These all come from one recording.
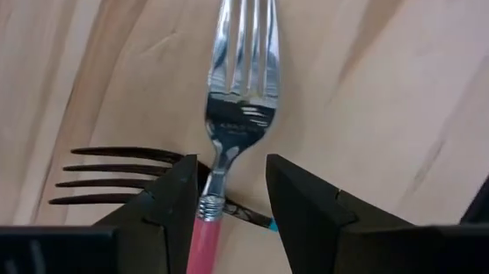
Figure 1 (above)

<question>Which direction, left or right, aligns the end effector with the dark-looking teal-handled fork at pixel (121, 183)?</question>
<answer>I'm going with left.</answer>
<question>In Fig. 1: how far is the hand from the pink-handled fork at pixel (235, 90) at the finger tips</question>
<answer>Roughly 3.0 centimetres.</answer>
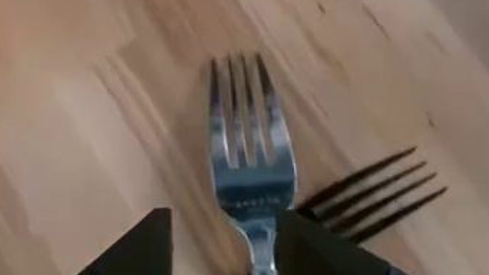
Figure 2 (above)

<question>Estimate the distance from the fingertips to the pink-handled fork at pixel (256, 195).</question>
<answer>I'd put it at 5.4 centimetres.</answer>
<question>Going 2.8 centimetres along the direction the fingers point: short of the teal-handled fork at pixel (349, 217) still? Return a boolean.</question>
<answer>True</answer>
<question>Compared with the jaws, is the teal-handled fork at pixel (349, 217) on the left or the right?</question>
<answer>I'm going with right.</answer>
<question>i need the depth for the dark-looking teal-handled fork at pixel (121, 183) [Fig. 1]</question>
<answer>I'd say 11.6 centimetres.</answer>
